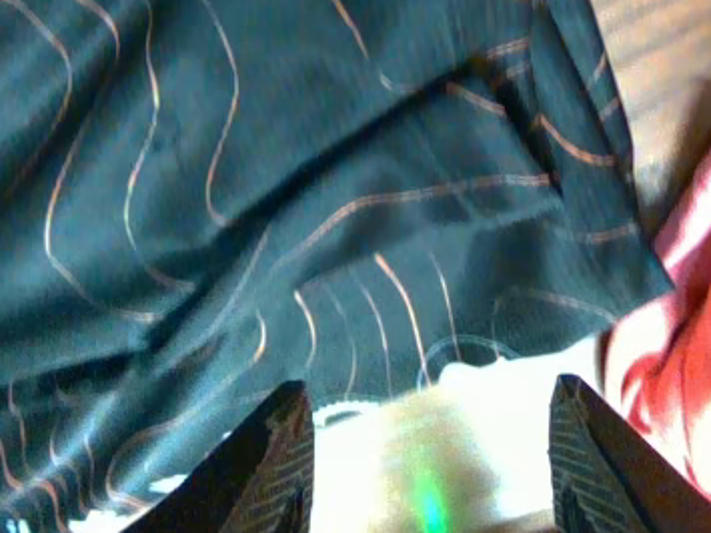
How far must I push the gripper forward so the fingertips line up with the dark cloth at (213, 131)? 7.6 cm
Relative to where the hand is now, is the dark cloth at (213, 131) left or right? left
